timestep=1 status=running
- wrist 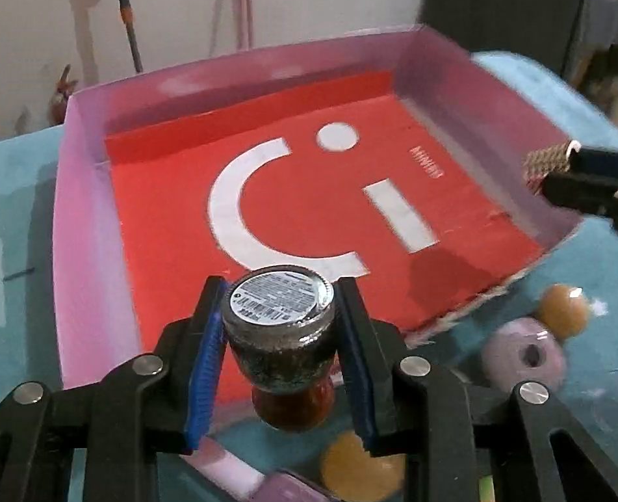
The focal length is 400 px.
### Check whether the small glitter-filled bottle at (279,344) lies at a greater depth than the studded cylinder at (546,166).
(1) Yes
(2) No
2

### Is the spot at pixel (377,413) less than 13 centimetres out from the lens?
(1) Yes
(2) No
1

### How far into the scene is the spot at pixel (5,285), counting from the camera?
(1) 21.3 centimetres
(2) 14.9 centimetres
1

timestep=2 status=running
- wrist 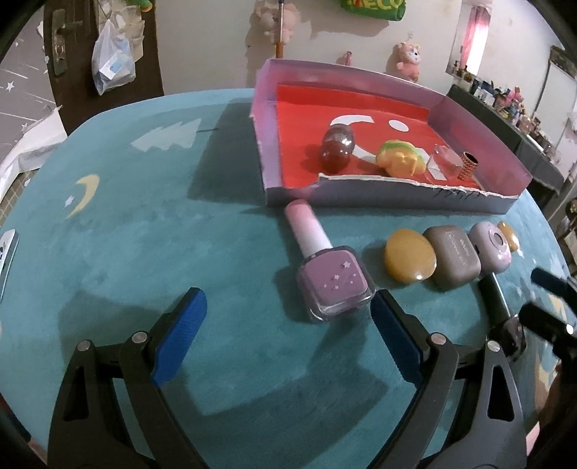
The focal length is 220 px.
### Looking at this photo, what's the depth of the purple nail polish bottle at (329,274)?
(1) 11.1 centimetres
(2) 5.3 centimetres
1

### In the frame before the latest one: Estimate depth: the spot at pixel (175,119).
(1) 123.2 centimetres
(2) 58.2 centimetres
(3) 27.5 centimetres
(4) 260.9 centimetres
3

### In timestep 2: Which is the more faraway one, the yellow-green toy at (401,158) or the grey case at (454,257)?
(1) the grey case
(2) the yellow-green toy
2

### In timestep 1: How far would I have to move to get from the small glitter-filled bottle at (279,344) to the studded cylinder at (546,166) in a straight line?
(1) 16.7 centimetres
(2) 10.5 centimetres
1

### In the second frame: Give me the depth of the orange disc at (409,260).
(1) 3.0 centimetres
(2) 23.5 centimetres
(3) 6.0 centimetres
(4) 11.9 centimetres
4

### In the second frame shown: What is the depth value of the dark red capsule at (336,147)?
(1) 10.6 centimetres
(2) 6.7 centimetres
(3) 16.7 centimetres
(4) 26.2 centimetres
3

